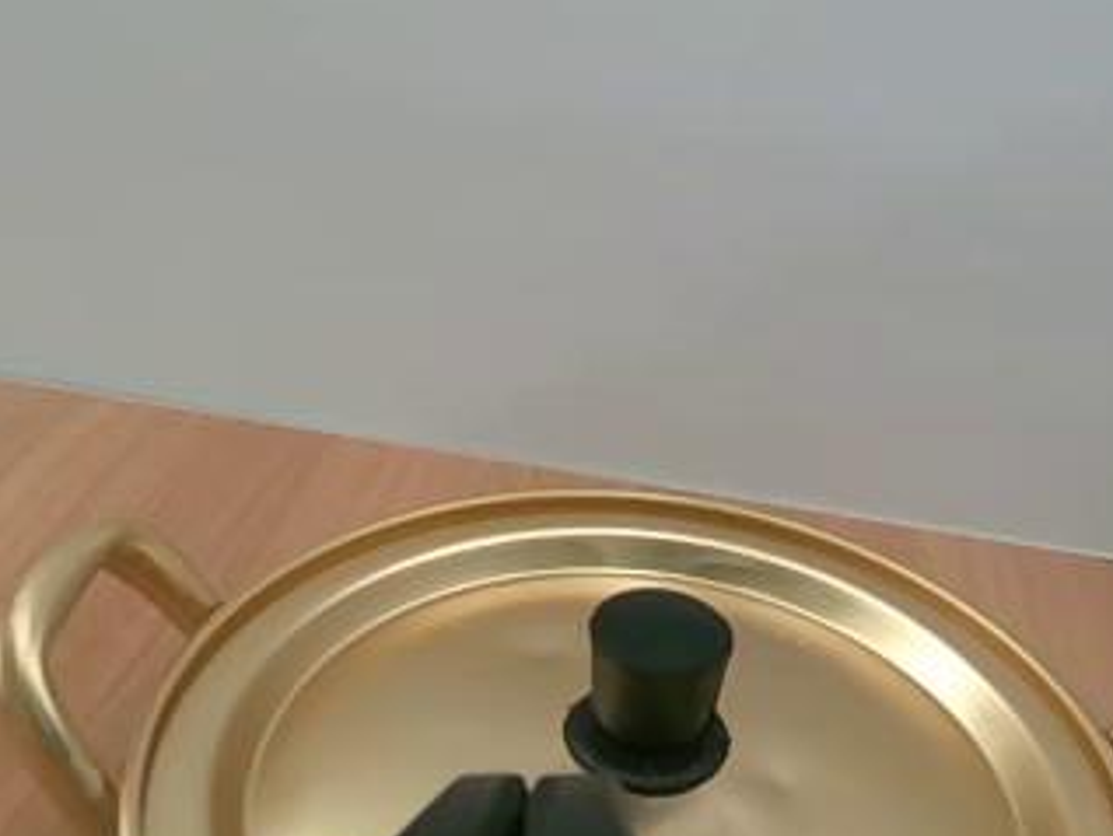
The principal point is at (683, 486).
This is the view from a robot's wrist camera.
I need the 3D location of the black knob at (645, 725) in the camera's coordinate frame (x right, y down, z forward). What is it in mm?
[-6, 38, 219]
